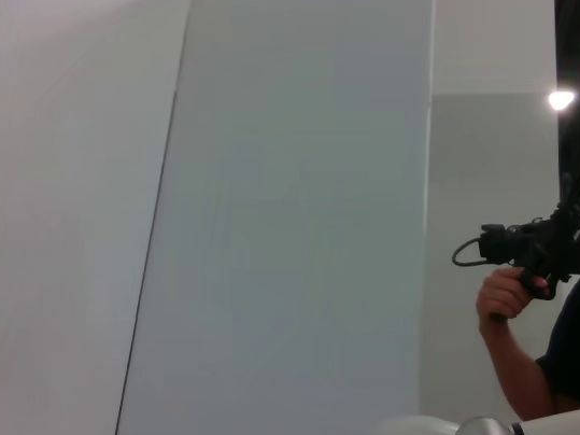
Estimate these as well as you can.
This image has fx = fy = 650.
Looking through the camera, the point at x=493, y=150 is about 179.9cm away.
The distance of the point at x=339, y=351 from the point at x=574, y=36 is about 273.2cm.
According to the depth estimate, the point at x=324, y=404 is 78.9cm from the camera.
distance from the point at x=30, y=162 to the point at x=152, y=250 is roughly 26.1cm
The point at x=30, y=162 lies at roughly 67.3cm from the camera.
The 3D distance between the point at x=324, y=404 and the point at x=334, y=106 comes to 41.0cm.
